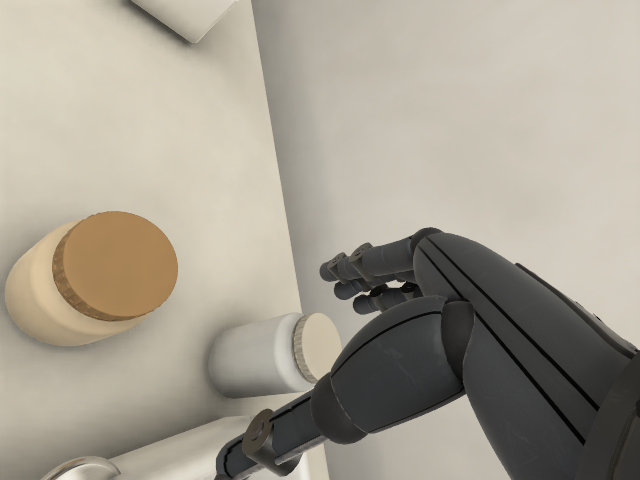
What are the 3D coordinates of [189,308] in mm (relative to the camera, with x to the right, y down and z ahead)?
(-142, 74, 358)

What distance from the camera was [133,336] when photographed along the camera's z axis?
0.303 metres

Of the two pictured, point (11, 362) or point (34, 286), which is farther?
point (11, 362)

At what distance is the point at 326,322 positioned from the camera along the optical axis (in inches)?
13.03

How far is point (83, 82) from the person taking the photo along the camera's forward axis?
0.342 meters

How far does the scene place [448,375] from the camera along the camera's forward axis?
72mm

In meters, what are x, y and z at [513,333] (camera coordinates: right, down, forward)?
(0.037, 0.018, 0.063)

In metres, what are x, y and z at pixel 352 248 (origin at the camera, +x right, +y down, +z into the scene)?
(0.059, 0.015, 0.600)

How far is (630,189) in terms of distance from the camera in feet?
1.290

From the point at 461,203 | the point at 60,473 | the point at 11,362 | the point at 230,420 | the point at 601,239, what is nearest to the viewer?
the point at 60,473

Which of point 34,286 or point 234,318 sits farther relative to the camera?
point 234,318

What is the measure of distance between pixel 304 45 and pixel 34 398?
0.772 m

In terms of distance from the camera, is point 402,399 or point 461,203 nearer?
point 402,399

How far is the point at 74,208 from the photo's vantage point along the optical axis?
0.297 meters

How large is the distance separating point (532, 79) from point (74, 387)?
25.14 inches

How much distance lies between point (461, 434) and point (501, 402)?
0.495 meters

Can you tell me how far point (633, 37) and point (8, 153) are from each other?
68.7cm

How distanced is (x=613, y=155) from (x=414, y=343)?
1.616 feet

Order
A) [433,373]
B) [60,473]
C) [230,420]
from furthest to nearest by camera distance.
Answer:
[230,420] > [60,473] > [433,373]

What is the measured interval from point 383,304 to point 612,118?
44.7cm

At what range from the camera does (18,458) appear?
0.221 metres

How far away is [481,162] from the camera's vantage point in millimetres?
494

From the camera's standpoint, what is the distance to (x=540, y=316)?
64 mm
